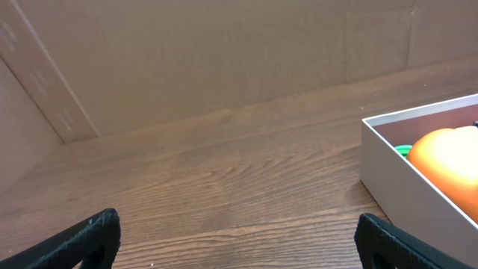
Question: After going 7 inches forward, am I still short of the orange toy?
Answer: No

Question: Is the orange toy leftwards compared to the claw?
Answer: No

